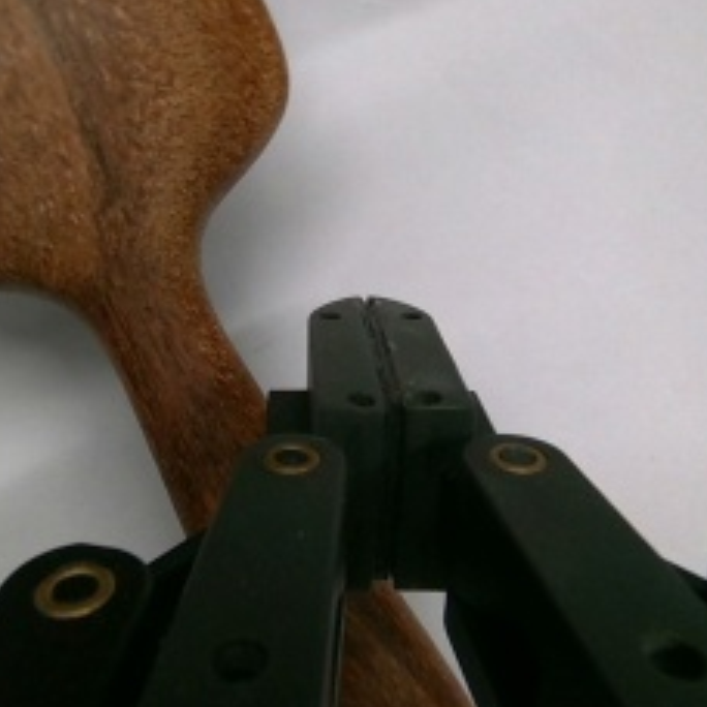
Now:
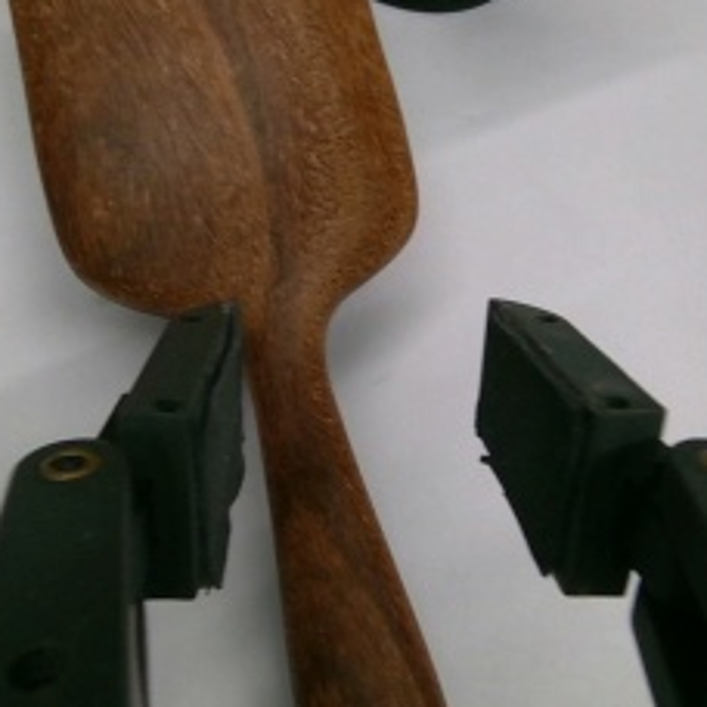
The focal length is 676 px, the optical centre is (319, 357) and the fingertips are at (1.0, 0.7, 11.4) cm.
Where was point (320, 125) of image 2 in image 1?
out of view
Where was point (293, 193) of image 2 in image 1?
[101, 68]
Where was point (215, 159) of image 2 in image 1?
out of view
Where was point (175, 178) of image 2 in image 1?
out of view
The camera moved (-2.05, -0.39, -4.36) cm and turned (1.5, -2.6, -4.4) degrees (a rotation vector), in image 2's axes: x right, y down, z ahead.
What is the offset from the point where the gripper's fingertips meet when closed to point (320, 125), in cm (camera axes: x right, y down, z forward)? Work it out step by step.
Same point in image 1: out of view, so can't triangulate
Estimated depth ≈ 14.6 cm
Right of the camera = (x - centre x) * depth / focal length = (320 - 319) * 14.6 / 676 = 0.0 cm
Down from the camera = (y - centre y) * depth / focal length = (125 - 357) * 14.6 / 676 = -5.0 cm
Offset = (right, down, depth) - fingertips = (0.0, -5.0, 14.6) - (1.0, 0.7, 11.4) = (-1.0, -5.7, 3.2) cm
Between the fingers? no
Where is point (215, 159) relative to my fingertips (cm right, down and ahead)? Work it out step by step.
Same point in image 1: out of view, so can't triangulate
Estimated depth ≈ 14.1 cm
Right of the camera = (x - centre x) * depth / focal length = (215 - 319) * 14.1 / 676 = -2.2 cm
Down from the camera = (y - centre y) * depth / focal length = (159 - 357) * 14.1 / 676 = -4.1 cm
Offset = (right, down, depth) - fingertips = (-2.2, -4.1, 14.1) - (1.0, 0.7, 11.4) = (-3.2, -4.8, 2.7) cm
Between the fingers? no
